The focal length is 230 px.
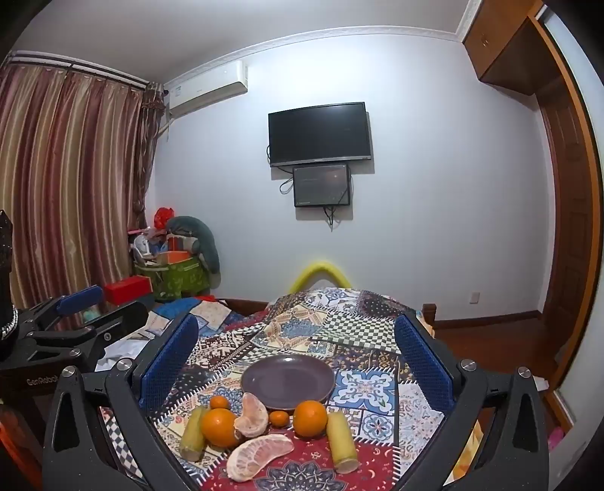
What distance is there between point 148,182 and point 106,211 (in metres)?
0.656

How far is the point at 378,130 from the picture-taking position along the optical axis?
1.422m

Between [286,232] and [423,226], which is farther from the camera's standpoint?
[286,232]

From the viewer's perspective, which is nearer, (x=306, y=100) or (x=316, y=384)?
(x=316, y=384)

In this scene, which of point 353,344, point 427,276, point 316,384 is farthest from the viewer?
point 427,276

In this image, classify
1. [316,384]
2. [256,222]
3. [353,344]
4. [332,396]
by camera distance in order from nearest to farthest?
[332,396]
[316,384]
[353,344]
[256,222]

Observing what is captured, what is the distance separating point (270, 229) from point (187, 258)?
0.722 m

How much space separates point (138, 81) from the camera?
1492 millimetres

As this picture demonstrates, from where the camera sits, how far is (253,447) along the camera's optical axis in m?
0.243

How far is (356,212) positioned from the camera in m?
1.576

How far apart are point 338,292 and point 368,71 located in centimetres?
163.9

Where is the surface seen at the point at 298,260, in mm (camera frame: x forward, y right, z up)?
(1757, 20, -71)

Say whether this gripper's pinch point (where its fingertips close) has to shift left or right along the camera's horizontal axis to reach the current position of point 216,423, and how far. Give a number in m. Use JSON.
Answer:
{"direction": "left", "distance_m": 0.116}

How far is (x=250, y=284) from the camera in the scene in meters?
1.904

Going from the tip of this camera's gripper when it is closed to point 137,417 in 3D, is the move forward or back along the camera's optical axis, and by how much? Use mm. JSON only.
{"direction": "back", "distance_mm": 89}

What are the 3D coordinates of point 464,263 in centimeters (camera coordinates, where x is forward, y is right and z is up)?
(140.1, 125.8, -9.6)

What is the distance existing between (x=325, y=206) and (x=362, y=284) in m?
0.624

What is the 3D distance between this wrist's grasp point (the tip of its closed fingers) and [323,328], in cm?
63.2

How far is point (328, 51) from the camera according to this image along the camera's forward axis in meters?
1.370

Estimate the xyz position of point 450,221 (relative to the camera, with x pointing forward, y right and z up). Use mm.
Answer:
(1384, 1103, 203)

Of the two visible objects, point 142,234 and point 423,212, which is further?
point 142,234

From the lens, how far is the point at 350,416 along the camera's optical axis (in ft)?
1.049

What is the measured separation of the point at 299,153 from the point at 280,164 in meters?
0.159

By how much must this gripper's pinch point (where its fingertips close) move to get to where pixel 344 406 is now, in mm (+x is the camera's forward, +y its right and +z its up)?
(218, 87, -245)

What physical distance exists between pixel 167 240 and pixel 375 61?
223.6cm

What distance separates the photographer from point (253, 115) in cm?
164.9

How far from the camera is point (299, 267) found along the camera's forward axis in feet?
5.782
